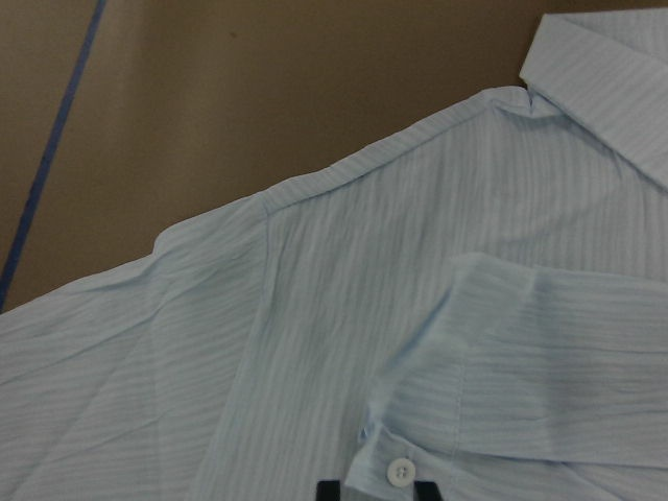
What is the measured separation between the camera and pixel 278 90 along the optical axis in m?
0.300

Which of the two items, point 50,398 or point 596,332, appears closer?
point 596,332

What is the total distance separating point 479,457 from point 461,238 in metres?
0.102

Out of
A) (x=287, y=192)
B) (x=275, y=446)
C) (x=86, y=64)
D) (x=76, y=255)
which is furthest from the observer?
(x=86, y=64)

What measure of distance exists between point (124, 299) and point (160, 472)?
99mm

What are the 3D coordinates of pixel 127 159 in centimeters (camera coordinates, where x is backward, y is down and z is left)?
(-31.5, -5.9, 13.5)

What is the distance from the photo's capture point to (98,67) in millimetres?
346

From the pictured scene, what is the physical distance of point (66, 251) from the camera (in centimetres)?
30.7

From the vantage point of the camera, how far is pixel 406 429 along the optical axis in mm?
222

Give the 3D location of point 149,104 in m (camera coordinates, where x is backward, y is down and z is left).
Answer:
(-0.324, -0.097, 0.124)

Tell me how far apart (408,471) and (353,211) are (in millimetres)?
131

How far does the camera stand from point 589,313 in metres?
0.218

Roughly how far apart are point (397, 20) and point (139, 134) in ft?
0.590

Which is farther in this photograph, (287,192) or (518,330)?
(287,192)

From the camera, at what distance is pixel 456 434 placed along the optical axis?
0.216 meters

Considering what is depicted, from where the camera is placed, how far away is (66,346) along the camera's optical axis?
0.286m

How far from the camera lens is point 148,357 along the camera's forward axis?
269 millimetres

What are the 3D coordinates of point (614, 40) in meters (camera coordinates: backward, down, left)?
(-0.246, -0.107, -0.143)

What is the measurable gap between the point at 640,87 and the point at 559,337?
13.1 cm

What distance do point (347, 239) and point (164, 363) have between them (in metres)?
0.121

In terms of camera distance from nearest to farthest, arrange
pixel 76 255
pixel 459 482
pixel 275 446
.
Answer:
pixel 459 482 < pixel 275 446 < pixel 76 255

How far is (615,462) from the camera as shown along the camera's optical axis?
0.649 ft

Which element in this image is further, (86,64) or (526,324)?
(86,64)
